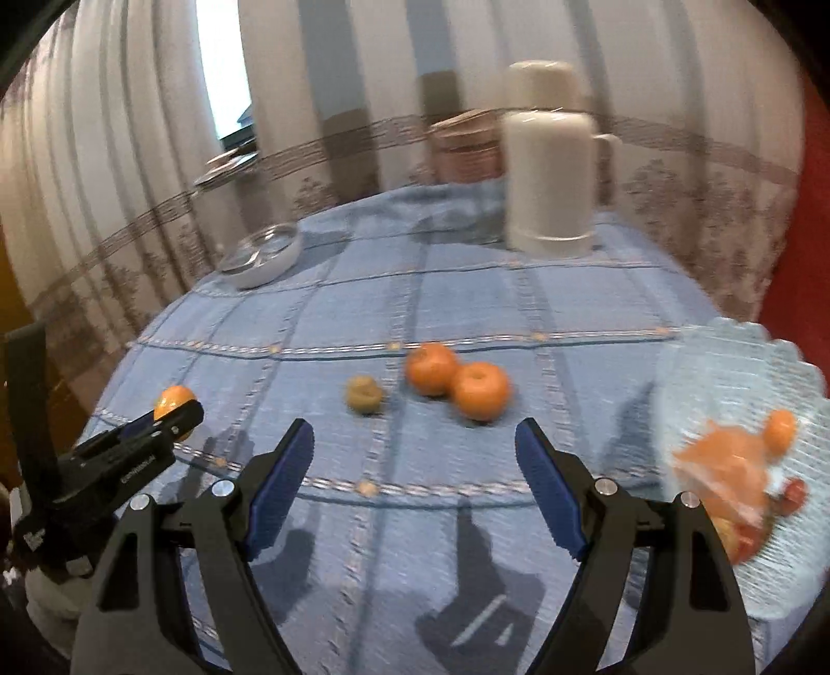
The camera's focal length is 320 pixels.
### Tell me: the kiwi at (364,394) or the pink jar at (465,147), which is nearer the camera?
kiwi

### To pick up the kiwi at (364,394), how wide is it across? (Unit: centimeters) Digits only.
3.1

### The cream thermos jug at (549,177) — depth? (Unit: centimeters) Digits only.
30.4

